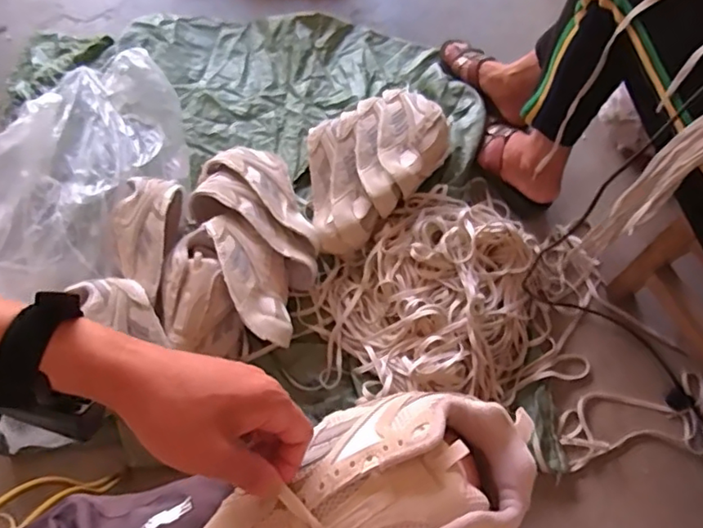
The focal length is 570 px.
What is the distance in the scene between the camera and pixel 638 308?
3.109 feet

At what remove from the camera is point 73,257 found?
889 mm

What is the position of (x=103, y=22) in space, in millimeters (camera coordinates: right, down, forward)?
(-504, -491, 1171)

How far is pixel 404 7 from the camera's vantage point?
123.7 cm

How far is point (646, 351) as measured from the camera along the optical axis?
930mm

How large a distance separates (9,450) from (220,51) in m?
0.780

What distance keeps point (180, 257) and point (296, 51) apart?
19.86 inches

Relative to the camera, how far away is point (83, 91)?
0.973 m

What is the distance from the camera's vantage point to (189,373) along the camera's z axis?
339mm

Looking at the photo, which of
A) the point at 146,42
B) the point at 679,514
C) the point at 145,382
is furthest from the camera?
the point at 146,42

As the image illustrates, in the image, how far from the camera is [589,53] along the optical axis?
68.6cm

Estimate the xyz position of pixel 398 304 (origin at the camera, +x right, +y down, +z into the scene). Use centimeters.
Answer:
(7.1, 6.0, 86.1)

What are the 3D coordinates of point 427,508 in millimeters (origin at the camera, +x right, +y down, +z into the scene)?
(48, 154, 363)

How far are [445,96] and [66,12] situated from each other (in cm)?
78.3

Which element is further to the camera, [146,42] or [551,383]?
[146,42]

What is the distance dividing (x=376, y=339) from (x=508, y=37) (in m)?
0.797

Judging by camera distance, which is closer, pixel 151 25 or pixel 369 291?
pixel 369 291

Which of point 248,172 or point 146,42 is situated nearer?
point 248,172

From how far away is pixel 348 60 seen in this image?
3.615 feet

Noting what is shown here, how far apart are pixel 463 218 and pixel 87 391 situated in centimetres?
68.4

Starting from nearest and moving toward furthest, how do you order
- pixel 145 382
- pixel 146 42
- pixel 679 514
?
pixel 145 382 → pixel 679 514 → pixel 146 42

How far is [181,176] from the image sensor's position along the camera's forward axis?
3.199ft

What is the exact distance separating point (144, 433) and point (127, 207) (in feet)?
1.994
